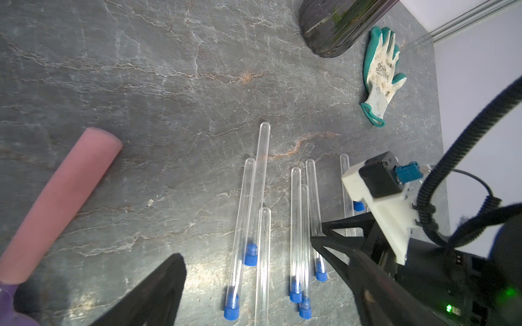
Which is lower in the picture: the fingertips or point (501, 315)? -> point (501, 315)
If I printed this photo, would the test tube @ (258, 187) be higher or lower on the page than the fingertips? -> higher
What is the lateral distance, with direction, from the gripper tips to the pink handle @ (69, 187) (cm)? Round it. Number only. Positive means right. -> -14
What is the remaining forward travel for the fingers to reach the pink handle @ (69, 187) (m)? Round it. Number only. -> 0.05
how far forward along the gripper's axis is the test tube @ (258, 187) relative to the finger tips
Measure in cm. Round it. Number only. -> 13
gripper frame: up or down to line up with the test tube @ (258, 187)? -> down
